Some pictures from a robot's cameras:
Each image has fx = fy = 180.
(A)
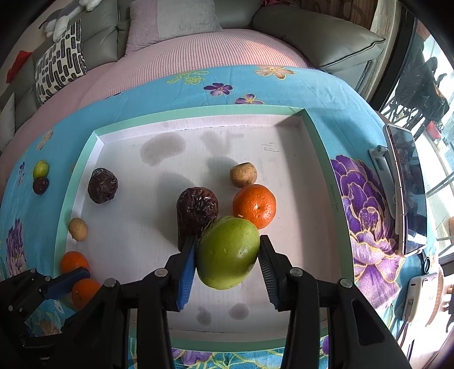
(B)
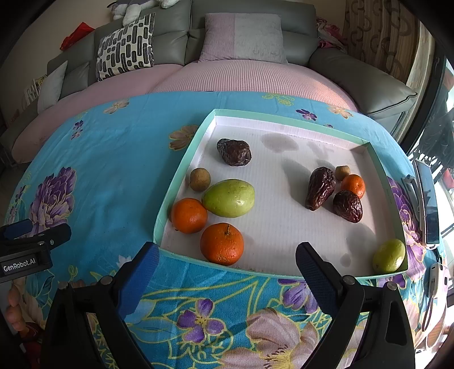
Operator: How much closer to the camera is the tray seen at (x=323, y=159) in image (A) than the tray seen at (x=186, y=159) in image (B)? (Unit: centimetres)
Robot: 5.0 centimetres.
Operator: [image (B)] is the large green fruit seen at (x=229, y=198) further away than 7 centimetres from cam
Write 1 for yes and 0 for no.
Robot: 1
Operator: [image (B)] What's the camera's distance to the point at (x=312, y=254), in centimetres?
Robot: Approx. 8.5 centimetres.
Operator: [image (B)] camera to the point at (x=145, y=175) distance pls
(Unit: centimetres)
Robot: Approx. 22.4 centimetres.
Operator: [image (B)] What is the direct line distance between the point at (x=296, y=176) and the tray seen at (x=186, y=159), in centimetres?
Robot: Approx. 14.2 centimetres.
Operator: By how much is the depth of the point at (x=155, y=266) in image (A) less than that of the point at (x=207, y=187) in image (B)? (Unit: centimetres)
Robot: 5.5 centimetres.
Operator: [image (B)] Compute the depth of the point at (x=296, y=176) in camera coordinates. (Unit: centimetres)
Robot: Approx. 21.5 centimetres.
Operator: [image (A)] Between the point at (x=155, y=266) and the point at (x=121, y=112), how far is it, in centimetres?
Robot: Approx. 27.0 centimetres.
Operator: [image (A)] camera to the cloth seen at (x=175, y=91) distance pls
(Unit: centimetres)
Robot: Approx. 25.6 centimetres.
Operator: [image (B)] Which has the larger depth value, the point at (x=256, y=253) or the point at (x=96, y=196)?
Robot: The point at (x=96, y=196).
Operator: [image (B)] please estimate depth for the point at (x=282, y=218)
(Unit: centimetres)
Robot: Approx. 18.3 centimetres.
